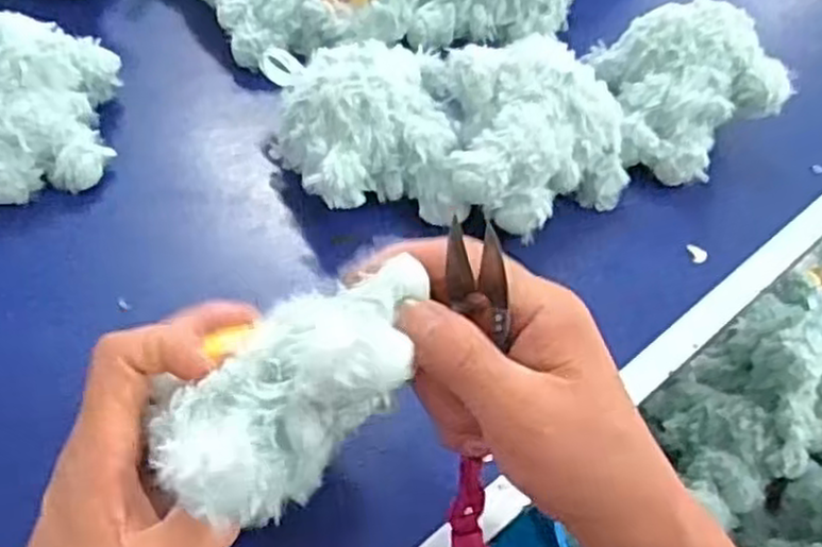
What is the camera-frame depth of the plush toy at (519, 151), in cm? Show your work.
Opposite edges: (531, 35), (531, 239)
Real span parallel to the image plane ≈ 12.5 cm
Span in pixels = 239 - 35 = 204 px
Focal length ≈ 780 px
Distance from the camera = focal length · real span / span in pixels = 780 · 12.5 / 204 = 47.8 cm
